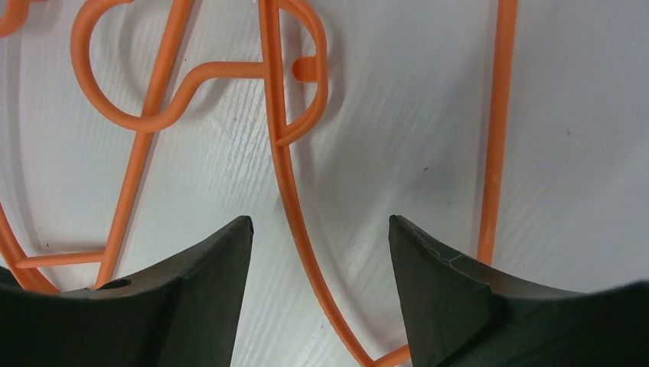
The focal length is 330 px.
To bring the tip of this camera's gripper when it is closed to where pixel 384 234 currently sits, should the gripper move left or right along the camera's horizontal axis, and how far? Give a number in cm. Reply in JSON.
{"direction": "right", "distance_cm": 3.3}

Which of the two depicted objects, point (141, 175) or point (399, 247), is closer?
point (399, 247)

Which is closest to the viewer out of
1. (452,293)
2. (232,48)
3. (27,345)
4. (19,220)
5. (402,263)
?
(27,345)

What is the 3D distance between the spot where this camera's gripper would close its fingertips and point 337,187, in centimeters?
2.2

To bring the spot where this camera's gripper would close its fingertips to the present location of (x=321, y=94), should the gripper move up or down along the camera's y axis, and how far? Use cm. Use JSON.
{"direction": "up", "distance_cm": 5.6}

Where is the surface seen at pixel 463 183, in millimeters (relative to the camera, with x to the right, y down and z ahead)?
(65, 0, 153)

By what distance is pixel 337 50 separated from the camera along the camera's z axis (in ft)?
0.473

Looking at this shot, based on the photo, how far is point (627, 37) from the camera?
0.416 feet

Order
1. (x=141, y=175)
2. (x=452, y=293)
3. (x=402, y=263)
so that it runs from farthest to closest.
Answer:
(x=141, y=175) > (x=402, y=263) > (x=452, y=293)

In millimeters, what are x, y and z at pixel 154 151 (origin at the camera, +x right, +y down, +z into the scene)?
(-88, -17, 173)

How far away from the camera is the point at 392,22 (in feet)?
0.452

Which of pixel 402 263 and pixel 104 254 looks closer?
pixel 402 263

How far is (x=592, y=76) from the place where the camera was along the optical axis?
132 millimetres

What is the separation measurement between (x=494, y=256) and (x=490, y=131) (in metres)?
0.062

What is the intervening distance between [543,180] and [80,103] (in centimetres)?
23.1

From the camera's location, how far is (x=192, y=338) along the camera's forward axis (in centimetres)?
8.1

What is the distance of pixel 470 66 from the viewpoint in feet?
0.453

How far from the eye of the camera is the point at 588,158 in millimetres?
142

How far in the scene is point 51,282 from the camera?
0.695 ft

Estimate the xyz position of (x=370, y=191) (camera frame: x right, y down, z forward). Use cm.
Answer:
(2.3, 0.3, 16.1)

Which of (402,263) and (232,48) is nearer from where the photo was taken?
(402,263)

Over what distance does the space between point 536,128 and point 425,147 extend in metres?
0.047

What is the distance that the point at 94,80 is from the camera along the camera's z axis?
0.158 m

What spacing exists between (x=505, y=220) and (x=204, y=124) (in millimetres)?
152

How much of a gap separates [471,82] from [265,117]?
0.093 m

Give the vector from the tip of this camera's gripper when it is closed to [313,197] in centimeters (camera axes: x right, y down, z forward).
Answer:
(-0.3, -1.0, 1.7)

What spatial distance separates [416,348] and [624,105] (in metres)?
0.129
